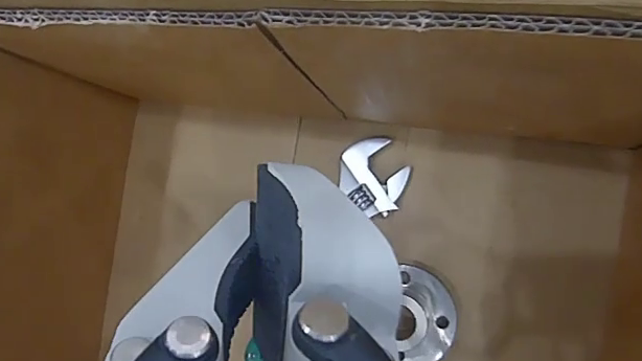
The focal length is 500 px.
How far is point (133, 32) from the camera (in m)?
0.174
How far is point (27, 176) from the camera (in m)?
0.264
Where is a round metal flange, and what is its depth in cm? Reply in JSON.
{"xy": [428, 321], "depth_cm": 26.3}
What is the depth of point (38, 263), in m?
0.281
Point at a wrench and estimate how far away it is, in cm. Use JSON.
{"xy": [376, 199], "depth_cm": 27.6}
